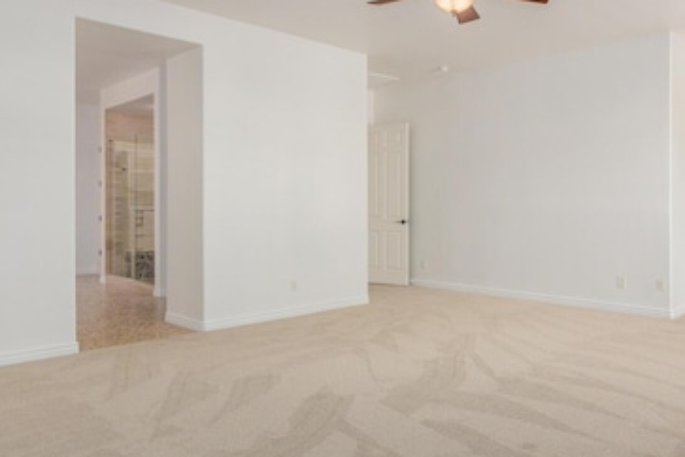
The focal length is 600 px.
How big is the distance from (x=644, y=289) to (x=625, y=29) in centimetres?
264

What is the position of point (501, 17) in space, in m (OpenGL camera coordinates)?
(1.47, 1.94, -5.26)

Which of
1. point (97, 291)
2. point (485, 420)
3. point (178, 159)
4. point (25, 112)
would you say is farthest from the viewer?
point (97, 291)

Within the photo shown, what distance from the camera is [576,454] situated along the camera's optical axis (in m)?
2.64

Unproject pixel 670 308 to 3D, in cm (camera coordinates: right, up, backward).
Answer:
(328, -81, -552)

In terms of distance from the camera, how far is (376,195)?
346 inches

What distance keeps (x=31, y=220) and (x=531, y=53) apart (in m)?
5.08

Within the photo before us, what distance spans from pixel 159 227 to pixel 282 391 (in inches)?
187

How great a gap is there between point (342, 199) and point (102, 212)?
4.45m

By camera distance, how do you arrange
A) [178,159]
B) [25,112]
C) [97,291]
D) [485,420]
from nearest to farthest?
1. [485,420]
2. [25,112]
3. [178,159]
4. [97,291]

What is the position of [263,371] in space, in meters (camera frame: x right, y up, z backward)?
(-0.51, -0.97, -4.28)

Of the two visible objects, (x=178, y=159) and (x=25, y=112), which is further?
(x=178, y=159)

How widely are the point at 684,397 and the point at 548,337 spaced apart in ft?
5.60

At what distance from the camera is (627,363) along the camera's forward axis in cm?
403

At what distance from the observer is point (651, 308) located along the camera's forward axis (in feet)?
18.5

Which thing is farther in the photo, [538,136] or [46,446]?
[538,136]

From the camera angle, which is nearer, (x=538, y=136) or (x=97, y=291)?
(x=538, y=136)

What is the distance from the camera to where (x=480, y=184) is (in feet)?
24.4

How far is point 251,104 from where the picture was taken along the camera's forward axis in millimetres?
6022

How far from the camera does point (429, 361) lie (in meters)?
4.34

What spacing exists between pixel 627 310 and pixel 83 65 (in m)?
6.59

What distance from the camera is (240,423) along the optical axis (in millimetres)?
3292

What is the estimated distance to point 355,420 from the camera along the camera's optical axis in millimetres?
3228
